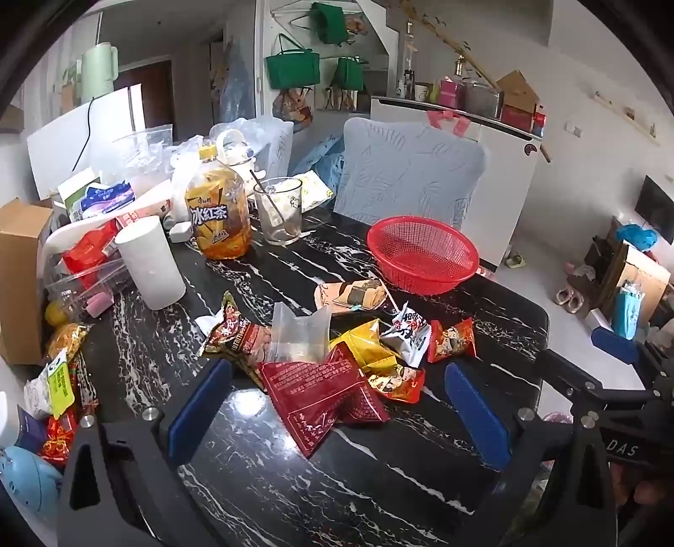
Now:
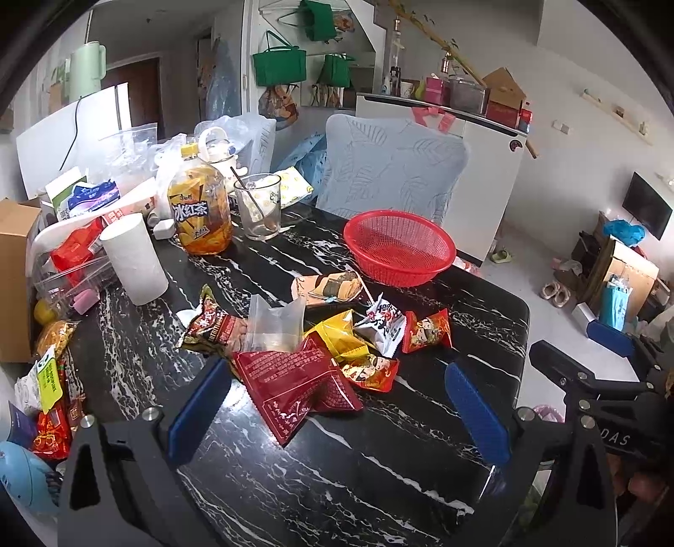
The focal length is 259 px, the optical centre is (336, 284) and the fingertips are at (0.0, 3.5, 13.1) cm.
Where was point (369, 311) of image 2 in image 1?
[395, 320]
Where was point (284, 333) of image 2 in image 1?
[310, 343]
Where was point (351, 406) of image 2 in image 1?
[378, 418]
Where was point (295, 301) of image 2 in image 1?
[320, 310]
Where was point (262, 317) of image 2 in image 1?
[287, 326]
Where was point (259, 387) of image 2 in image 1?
[285, 399]
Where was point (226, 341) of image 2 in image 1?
[249, 350]
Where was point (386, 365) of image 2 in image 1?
[412, 375]
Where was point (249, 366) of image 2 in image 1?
[275, 377]
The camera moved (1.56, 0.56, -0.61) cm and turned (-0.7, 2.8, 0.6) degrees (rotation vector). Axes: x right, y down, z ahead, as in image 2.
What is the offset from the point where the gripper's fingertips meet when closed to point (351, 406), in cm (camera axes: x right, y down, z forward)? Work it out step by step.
In image 1: (378, 418)
Lens distortion: too large to triangulate
Depth ≈ 22.7 cm
Right of the camera ≈ 1.4 cm
Down from the camera ≈ 11.6 cm
From the fingertips = (right, down, depth) - fingertips = (1.4, 11.6, 22.7) - (0.0, 3.5, 13.1) = (1.4, 8.1, 9.6) cm
Would the fingertips close on that exact spot? no
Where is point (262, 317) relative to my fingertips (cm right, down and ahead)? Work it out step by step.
In image 1: (287, 326)
Lens distortion: too large to triangulate
Depth ≈ 26.8 cm
Right of the camera ≈ -7.9 cm
Down from the camera ≈ 3.5 cm
From the fingertips = (right, down, depth) - fingertips = (-7.9, 3.5, 26.8) - (0.0, 3.5, 13.1) = (-7.9, 0.0, 13.7) cm
Would the fingertips close on that exact spot? no
